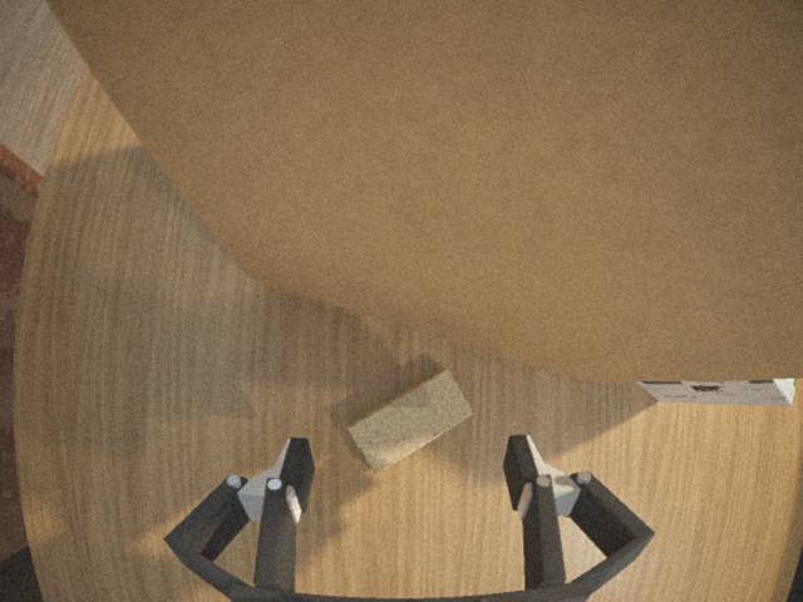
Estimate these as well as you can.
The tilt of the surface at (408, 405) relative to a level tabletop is 0°.
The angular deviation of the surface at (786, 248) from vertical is 0°.
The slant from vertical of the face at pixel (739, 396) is 0°.
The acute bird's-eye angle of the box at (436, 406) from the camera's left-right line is 30°.
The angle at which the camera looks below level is 76°.
